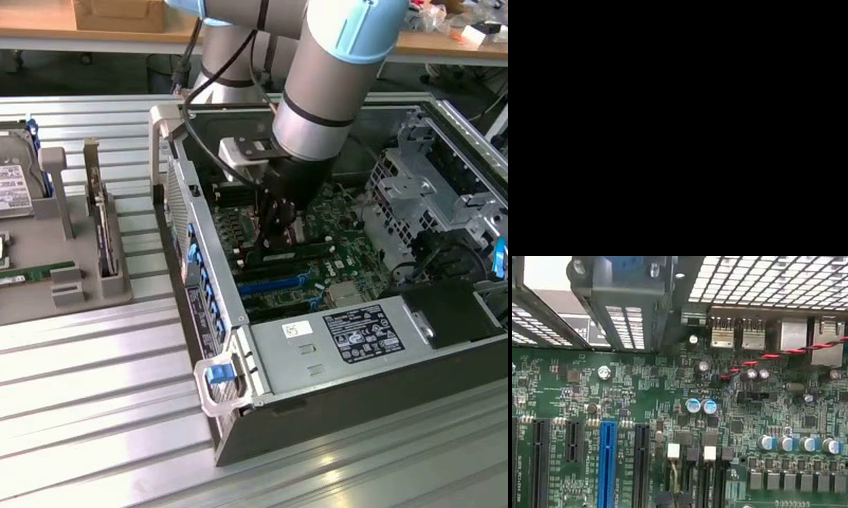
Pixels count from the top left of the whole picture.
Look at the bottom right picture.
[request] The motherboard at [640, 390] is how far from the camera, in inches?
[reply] 8 inches.
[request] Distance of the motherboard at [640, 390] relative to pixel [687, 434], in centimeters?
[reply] 4 centimeters.
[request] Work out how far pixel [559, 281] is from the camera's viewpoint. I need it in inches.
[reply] 4 inches.
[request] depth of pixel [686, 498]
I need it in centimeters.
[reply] 14 centimeters.
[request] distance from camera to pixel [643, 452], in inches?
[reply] 7 inches.
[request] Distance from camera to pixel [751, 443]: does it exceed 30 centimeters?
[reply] No.
